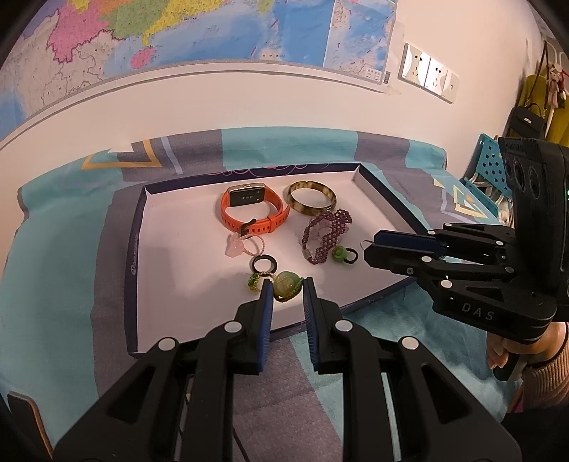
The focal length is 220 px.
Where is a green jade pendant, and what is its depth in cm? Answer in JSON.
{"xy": [285, 284], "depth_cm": 12.2}
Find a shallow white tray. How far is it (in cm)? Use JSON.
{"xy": [185, 270], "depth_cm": 17.5}
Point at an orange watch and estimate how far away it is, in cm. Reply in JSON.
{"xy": [254, 210], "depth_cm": 24.2}
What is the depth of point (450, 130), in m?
0.474
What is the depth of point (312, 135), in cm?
35.0
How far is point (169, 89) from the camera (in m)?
0.229
